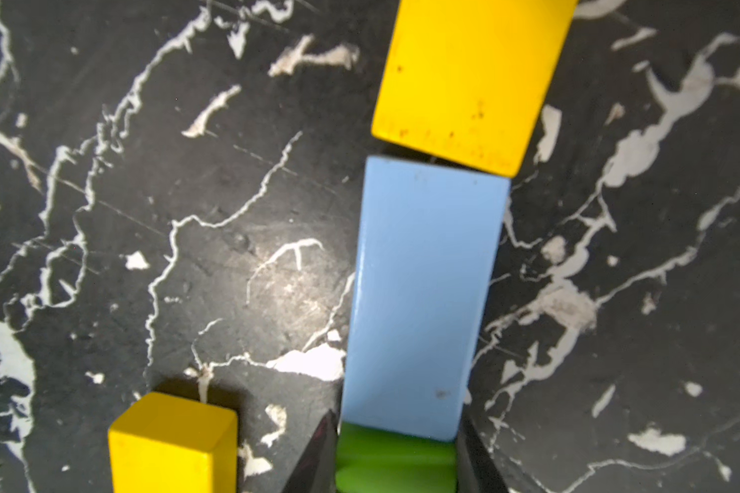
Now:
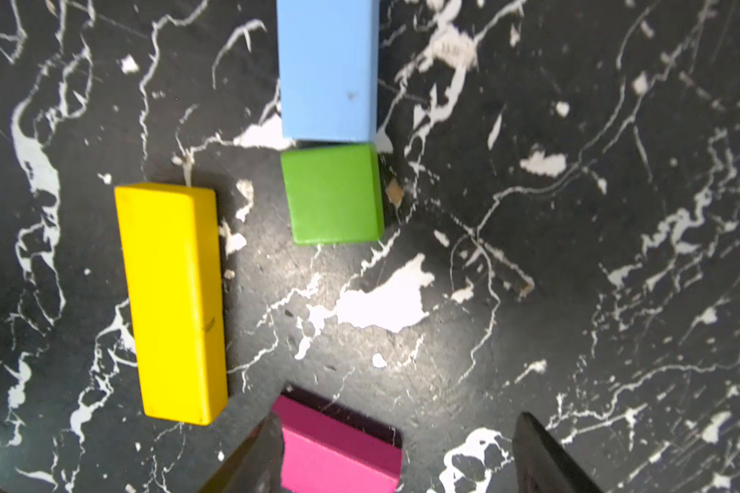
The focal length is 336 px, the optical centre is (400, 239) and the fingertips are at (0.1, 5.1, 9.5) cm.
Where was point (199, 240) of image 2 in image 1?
out of view
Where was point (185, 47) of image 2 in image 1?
[213, 252]
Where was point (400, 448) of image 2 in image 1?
out of view
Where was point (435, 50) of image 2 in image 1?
[543, 305]
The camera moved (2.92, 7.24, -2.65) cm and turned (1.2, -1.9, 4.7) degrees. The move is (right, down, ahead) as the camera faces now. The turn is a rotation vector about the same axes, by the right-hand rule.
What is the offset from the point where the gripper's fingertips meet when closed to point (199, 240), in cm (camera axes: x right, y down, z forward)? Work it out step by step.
Same point in image 1: out of view, so can't triangulate
Depth by eye ~ 12.2 cm
Right of the camera = (x - centre x) * depth / focal length = (199 - 400) * 12.2 / 336 = -7.3 cm
Down from the camera = (y - centre y) * depth / focal length = (240 - 239) * 12.2 / 336 = 0.0 cm
From the fingertips = (right, down, depth) - fingertips = (-7.3, 0.0, 12.2) - (0.1, 5.1, 9.5) = (-7.4, -5.1, 2.7) cm
Is that point where the fingertips would close? no
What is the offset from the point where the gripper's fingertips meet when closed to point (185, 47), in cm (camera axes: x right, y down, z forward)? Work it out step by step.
Same point in image 1: (213, 252)
Lens distortion: small
Corrected for the turn = (213, 252) rotated by (-1.2, 1.9, -4.7) degrees = (229, 273)
Parallax in y = 273 - 47 = 226 px
Pixels from centre = 273 - 239 = 34 px
Depth = (focal length * move down - pixels from centre * move ahead) / parallax = (336 * 7.24 - 34 * (-2.65)) / 226 = (2432.64 - (-90.1)) / 226 = 2522.74 / 226 = 11.2 cm
Right of the camera ~ -7.2 cm
Down from the camera ~ -6.0 cm
From the fingertips = (right, down, depth) - fingertips = (-7.2, -6.0, 11.2) - (0.1, 5.1, 9.5) = (-7.3, -11.1, 1.7) cm
Is that point where the fingertips would close? no
